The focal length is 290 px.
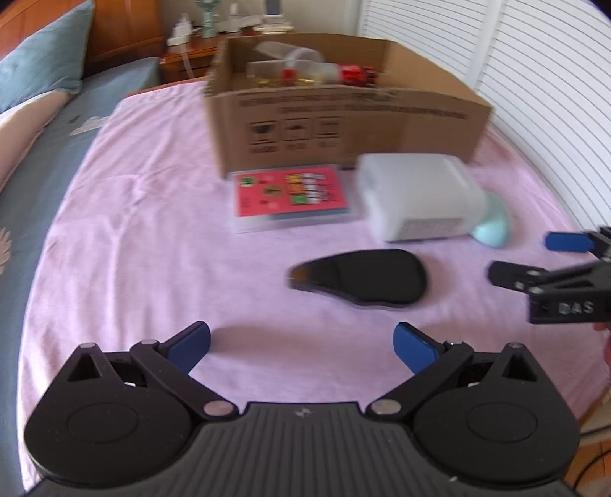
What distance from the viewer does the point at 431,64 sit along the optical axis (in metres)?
0.260

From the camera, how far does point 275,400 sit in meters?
0.131

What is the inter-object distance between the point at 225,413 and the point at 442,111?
0.806ft

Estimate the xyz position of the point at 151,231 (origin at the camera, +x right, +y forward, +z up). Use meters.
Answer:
(-0.111, 0.188, 0.019)

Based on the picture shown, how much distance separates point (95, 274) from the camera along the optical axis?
165 mm

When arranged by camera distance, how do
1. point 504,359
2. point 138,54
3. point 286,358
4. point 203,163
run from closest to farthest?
point 504,359 < point 286,358 < point 203,163 < point 138,54

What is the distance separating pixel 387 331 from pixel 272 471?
0.418 ft

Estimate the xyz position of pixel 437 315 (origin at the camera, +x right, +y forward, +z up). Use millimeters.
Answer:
(85, 161, -36)

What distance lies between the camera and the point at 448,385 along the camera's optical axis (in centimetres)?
7.2

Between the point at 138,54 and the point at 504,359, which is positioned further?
the point at 138,54

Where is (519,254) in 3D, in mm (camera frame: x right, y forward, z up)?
(189, 194, 2)

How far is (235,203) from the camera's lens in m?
0.192

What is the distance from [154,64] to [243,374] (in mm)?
945

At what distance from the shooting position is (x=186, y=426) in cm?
5.1

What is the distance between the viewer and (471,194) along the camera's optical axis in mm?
171

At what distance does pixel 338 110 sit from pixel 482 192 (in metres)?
0.121

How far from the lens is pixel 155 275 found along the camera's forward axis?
16.9 cm

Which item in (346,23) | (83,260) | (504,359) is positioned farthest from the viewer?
(346,23)

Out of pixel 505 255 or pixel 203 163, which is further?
pixel 203 163

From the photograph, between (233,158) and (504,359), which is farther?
(233,158)

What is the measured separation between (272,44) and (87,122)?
1.558ft

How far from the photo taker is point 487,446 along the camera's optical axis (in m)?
0.040

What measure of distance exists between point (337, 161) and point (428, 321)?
0.142 meters
